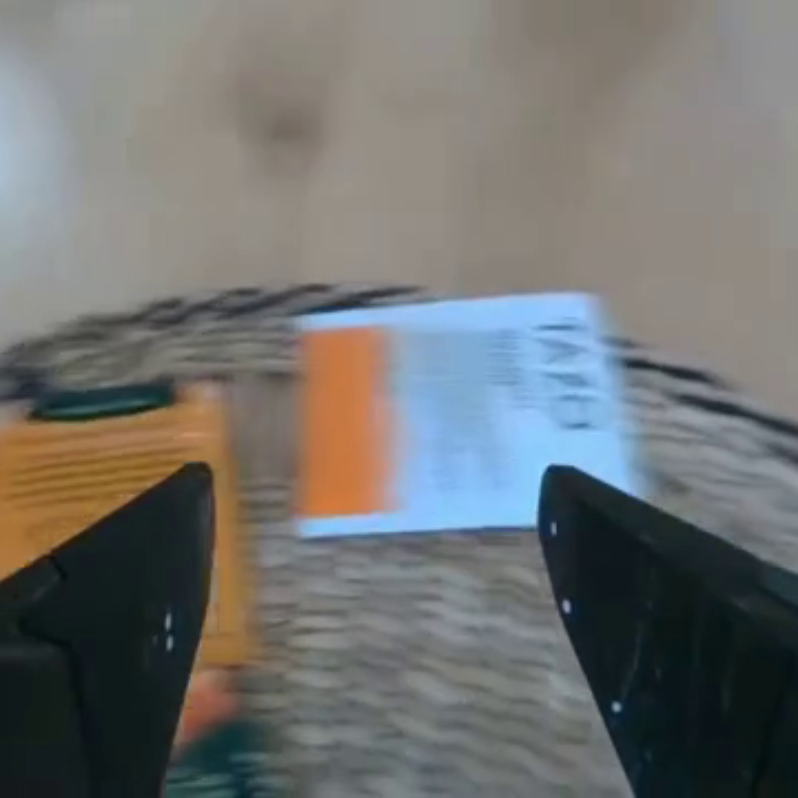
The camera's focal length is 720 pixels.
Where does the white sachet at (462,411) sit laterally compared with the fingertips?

3.0 centimeters right

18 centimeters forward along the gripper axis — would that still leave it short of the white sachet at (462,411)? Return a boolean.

false

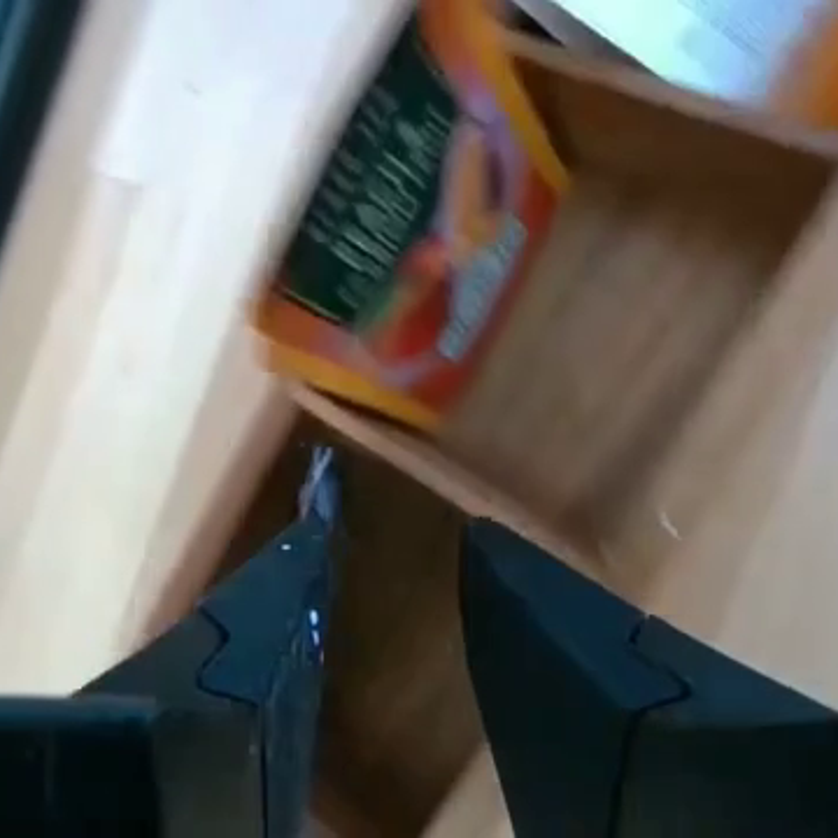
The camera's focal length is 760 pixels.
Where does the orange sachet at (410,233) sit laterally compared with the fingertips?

0.9 centimeters right

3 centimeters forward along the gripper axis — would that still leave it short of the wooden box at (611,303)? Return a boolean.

true

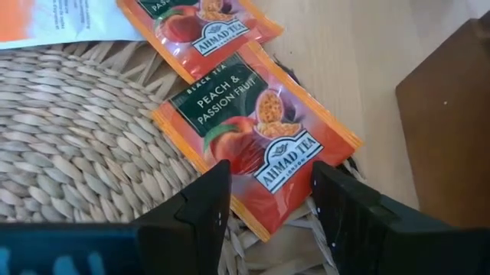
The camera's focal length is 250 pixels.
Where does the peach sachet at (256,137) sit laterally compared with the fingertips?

0.5 centimeters left

